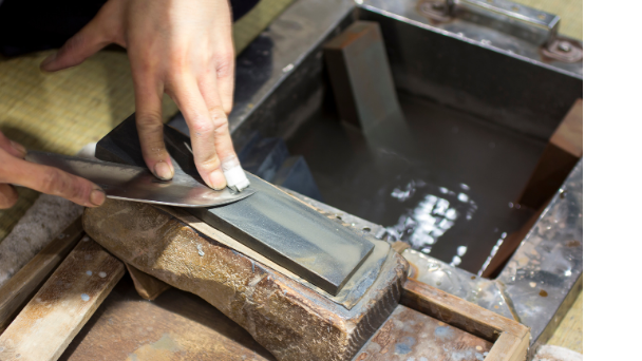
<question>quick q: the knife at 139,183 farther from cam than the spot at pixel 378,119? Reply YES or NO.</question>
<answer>NO</answer>
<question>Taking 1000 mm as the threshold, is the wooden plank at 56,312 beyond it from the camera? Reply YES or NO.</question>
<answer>NO</answer>
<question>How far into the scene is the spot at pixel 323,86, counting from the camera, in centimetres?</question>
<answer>Maybe 100.7 cm.</answer>
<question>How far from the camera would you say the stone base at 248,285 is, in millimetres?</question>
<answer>Depth: 661 mm.</answer>
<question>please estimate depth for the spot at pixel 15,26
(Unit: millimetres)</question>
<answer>About 912 mm.</answer>
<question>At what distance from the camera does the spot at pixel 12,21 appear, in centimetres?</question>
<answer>Estimated at 90.7 cm.</answer>
